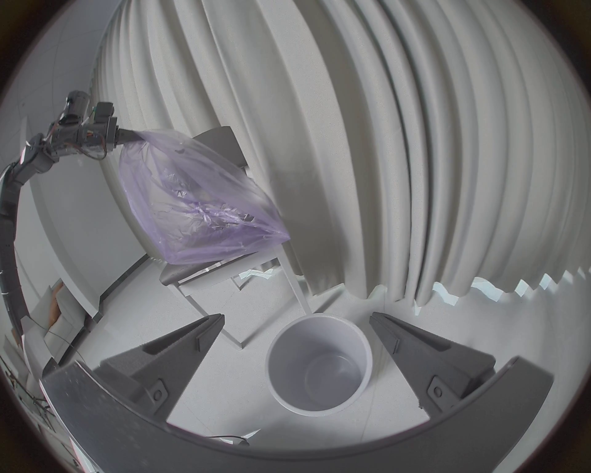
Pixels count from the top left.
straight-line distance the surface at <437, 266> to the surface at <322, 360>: 46 centimetres
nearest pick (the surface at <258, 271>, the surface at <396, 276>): the surface at <396, 276>
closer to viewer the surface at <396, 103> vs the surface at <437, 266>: the surface at <396, 103>
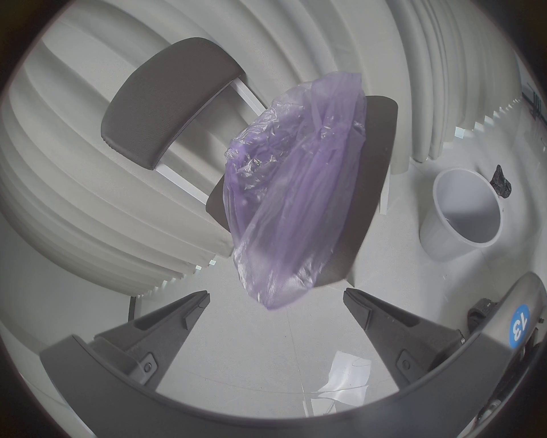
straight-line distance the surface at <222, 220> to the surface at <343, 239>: 24 centimetres
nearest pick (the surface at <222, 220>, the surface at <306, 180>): the surface at <306, 180>
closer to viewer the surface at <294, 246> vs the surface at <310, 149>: the surface at <294, 246>
